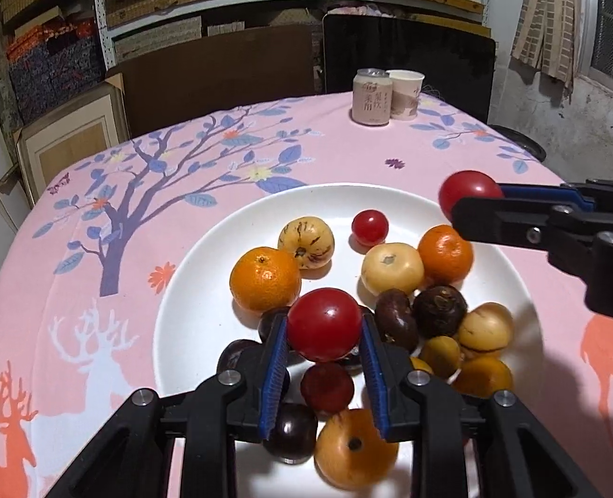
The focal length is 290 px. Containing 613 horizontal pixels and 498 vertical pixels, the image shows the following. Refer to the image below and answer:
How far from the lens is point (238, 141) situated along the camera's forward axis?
0.413 m

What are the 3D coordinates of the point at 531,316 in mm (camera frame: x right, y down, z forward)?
(155, 47, 152)

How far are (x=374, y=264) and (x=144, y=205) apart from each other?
27.8cm

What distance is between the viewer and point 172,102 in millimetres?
1010

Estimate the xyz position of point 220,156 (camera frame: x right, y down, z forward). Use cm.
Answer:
(-12.2, -13.1, 38.4)

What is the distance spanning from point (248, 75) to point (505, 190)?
121.5 centimetres

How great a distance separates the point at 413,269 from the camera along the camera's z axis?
7.20 inches

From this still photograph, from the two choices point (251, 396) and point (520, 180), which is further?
point (520, 180)

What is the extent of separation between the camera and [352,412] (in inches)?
4.98

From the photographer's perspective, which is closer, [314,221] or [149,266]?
[314,221]

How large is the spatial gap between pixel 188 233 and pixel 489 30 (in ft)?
5.940

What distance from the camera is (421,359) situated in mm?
154

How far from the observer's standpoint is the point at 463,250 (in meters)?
0.186

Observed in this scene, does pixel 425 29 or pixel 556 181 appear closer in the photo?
pixel 556 181

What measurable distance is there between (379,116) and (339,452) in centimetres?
45.7

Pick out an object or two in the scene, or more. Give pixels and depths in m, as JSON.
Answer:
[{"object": "paper cup", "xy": [405, 93], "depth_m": 0.419}, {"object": "pink cloth", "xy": [91, 248], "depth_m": 0.262}, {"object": "small red tomato", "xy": [369, 226], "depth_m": 0.222}, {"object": "white plate", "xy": [195, 280], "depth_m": 0.195}]

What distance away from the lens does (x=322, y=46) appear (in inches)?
41.38

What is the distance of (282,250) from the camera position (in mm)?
194
